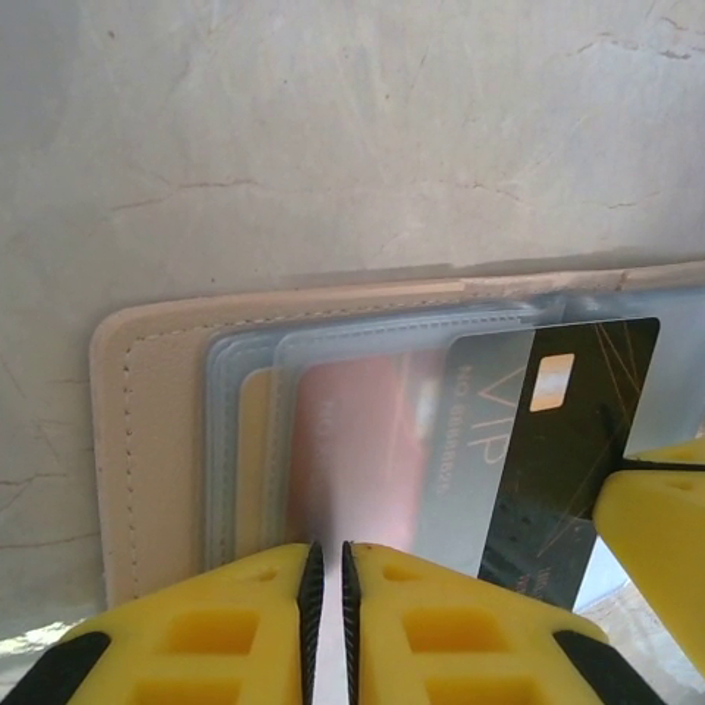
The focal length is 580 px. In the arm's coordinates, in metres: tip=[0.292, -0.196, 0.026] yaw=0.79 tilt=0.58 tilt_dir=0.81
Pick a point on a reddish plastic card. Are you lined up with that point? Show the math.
Reddish plastic card: at (363, 439)
Going straight down, the gripper lands at: (314, 555)
Gap right in the image ~ 0.009 m
Gap up in the image ~ 0.019 m
Image right, in the arm's axes = (cos(yaw), sin(yaw)) = (cos(0.79), sin(0.79)) = (0.704, 0.710)
Image up, in the arm's axes = (-sin(yaw), cos(yaw)) = (-0.710, 0.704)
Move = gap right * image right + gap up * image up = 0.009 * (0.704, 0.710) + 0.019 * (-0.710, 0.704) = (-0.007, 0.020) m
New position = tip + move = (0.292, -0.196) + (-0.007, 0.020) = (0.285, -0.176) m
Length of the move = sqrt((-0.007)**2 + 0.020**2) = 0.021 m
Lined up (within 0.02 m)? 0.021 >= 0.02, so no
